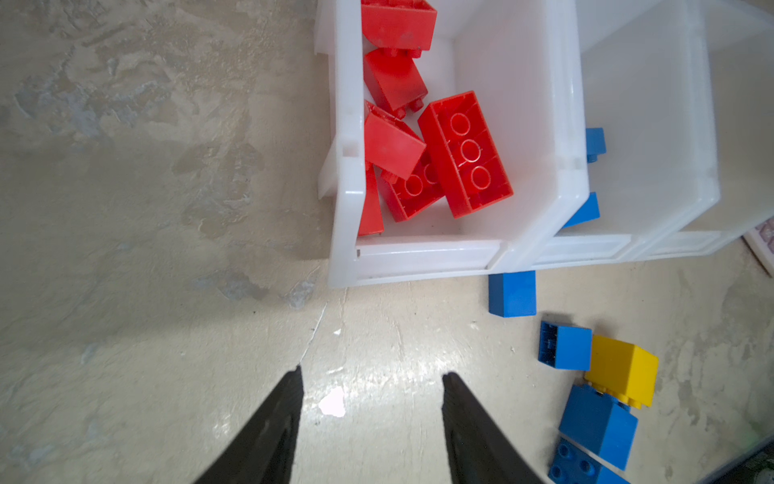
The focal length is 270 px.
Dragging a cursor across the photo from the right edge to the left edge, which would it pass first, the blue brick at pixel (598,420) or the red lego at pixel (452,125)? Answer: The blue brick.
Which object has less sideways clearance from the picture's right border, the red lego at pixel (452,125) or the blue brick at pixel (598,420)? Answer: The blue brick.
